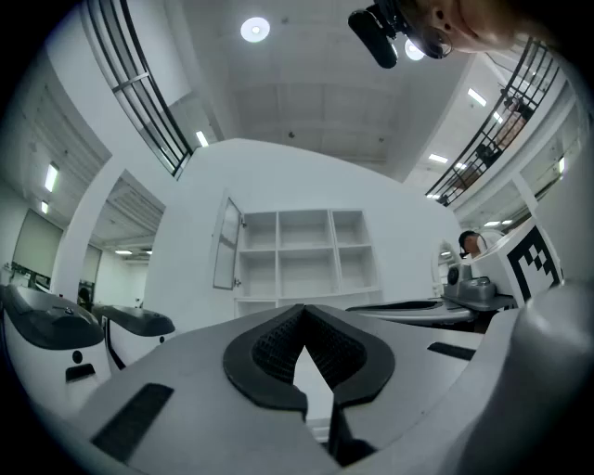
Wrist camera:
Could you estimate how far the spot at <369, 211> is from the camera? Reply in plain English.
From where the picture was taken, the spot at <369, 211> is about 4.5 feet away.
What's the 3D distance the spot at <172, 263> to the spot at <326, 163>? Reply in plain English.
The Euclidean distance from the spot at <172, 263> to the spot at <326, 163> measures 7.0 feet.
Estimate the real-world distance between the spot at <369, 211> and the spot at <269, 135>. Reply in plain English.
The straight-line distance between the spot at <369, 211> and the spot at <269, 135> is 12.6 feet.
